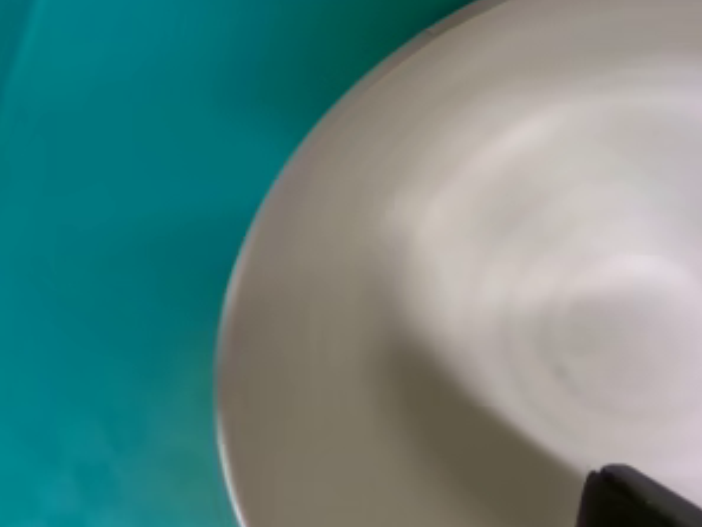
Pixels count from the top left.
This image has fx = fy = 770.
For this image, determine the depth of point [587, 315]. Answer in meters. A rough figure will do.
Point [587, 315] lies at roughly 0.15 m from the camera.
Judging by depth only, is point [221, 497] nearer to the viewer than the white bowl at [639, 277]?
No
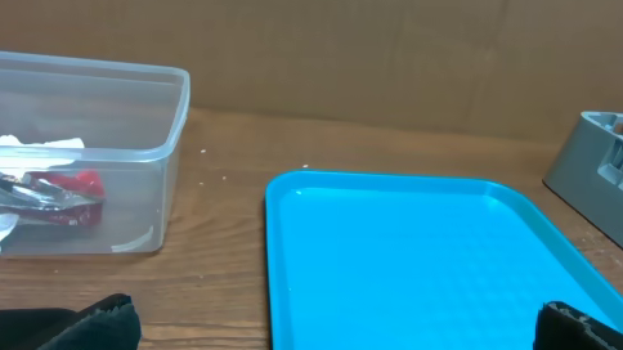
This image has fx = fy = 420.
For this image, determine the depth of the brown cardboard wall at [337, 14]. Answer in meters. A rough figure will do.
The brown cardboard wall at [337, 14] lies at roughly 0.55 m from the camera.
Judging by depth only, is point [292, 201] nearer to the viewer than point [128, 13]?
Yes
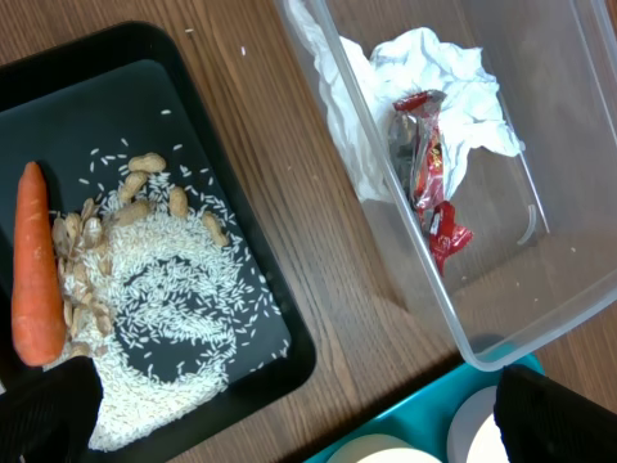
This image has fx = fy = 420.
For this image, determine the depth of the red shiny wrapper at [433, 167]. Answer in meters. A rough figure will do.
The red shiny wrapper at [433, 167] lies at roughly 0.31 m from the camera.
